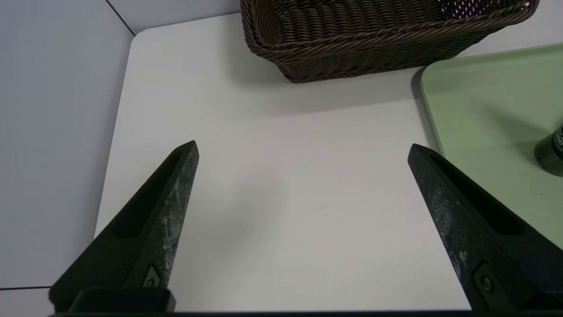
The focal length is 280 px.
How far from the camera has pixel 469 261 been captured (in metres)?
0.083

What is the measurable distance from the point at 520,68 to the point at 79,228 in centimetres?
59.0

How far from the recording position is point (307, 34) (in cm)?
41.7

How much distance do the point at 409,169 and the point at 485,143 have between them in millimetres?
93

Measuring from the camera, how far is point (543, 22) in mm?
378

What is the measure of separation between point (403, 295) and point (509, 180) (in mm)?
170

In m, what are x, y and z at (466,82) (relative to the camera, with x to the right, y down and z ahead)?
(0.236, -0.100, 0.357)

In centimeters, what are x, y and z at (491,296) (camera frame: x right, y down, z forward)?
(5.5, 3.6, 7.4)

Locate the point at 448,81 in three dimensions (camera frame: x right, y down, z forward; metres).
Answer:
(0.215, -0.101, 0.361)

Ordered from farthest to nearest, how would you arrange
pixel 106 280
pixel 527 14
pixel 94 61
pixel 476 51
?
pixel 94 61 → pixel 476 51 → pixel 527 14 → pixel 106 280

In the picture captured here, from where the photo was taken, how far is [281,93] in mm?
396

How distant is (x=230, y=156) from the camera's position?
368 millimetres

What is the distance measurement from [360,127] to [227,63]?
22.3 centimetres

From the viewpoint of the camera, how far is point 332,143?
354 millimetres

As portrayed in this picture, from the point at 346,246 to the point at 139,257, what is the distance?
267mm

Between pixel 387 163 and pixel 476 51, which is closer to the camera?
pixel 387 163

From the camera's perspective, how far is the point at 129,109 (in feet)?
1.392

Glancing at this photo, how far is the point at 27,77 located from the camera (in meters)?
0.302

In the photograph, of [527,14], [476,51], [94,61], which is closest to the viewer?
[527,14]

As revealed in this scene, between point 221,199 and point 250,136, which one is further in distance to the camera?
point 250,136

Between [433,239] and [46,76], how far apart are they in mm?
468

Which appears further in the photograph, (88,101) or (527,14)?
(88,101)

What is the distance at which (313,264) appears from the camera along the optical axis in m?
0.302
